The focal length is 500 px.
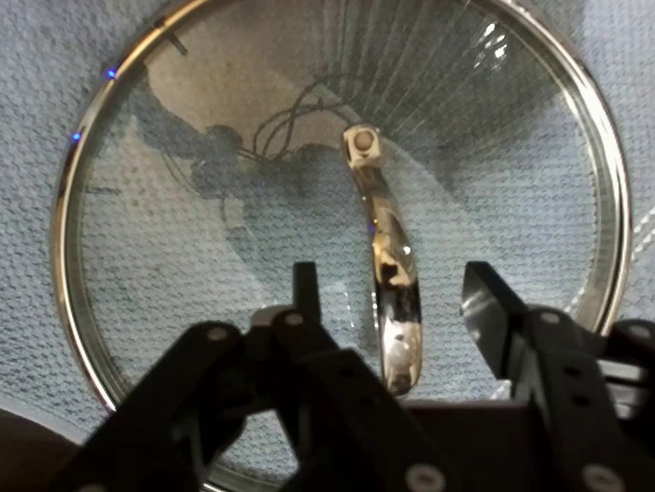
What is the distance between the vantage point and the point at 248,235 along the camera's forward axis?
0.220 meters

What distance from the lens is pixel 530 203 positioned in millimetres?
237

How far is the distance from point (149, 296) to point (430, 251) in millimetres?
129

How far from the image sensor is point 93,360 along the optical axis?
214mm

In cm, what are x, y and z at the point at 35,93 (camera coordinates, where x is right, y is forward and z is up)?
(-11.3, 18.9, 5.9)

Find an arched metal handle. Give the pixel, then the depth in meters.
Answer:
(401, 301), 0.169 meters

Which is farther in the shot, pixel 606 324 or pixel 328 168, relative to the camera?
pixel 606 324

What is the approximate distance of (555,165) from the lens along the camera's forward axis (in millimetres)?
234

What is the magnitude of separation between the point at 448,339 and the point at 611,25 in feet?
0.515

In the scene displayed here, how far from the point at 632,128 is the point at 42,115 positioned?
0.254 metres

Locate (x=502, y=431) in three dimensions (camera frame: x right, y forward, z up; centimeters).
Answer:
(3.1, 9.1, -3.3)

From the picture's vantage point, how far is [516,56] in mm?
219

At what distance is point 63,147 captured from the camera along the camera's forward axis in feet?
0.644

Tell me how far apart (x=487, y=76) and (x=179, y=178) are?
0.456 feet

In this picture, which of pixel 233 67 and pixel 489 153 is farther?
pixel 489 153

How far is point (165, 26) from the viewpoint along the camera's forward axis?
187mm

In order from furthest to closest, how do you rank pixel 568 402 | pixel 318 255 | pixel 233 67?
pixel 318 255, pixel 233 67, pixel 568 402

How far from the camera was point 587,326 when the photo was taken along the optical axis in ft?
0.806
